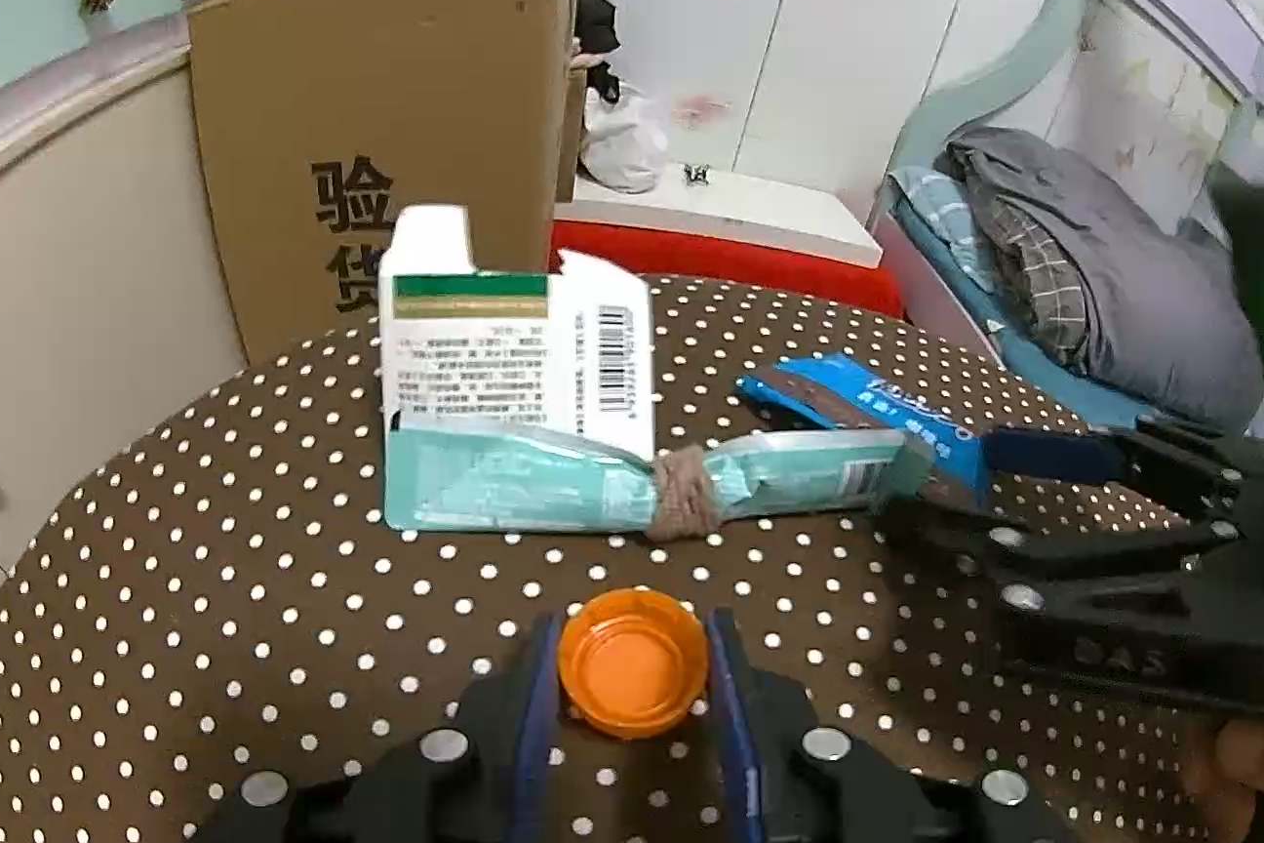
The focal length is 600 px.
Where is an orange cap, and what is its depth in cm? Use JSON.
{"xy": [632, 663], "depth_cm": 12.0}
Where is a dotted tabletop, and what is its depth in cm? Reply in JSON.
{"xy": [138, 610], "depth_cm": 11.6}
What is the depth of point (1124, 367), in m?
0.816
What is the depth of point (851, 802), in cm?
6.3
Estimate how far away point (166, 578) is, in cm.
12.4
